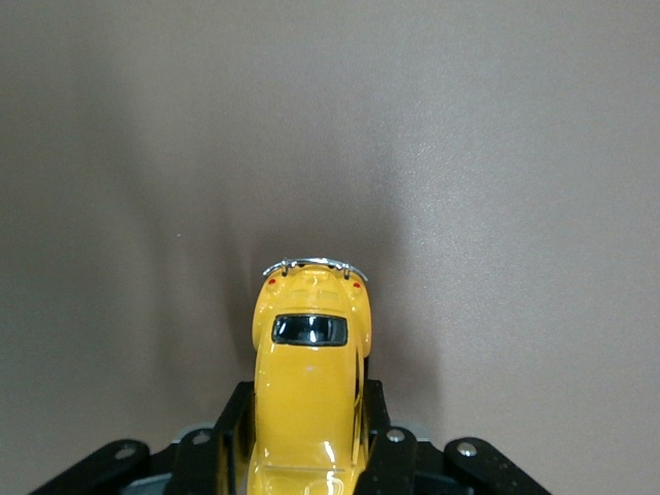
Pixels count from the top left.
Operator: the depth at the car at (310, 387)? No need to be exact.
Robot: 0.13 m.
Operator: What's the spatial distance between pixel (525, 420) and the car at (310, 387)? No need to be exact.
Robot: 0.10 m.
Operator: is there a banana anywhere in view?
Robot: no, there's no banana in view.
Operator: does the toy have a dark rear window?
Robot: yes, it does
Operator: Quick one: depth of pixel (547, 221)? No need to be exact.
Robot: 0.16 m.
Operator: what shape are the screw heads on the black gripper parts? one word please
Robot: round
